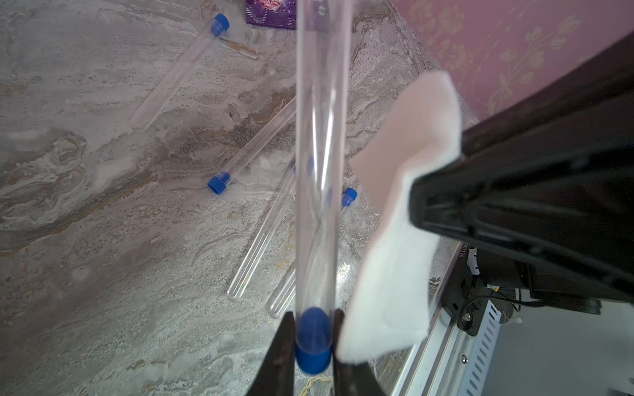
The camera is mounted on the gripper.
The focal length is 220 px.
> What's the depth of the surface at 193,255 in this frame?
20.9 centimeters.
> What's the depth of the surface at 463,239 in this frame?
6.3 centimeters.
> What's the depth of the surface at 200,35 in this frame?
25.6 centimeters.
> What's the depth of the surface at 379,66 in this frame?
36.4 centimeters.
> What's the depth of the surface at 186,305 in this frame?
20.0 centimeters.
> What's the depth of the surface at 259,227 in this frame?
23.8 centimeters.
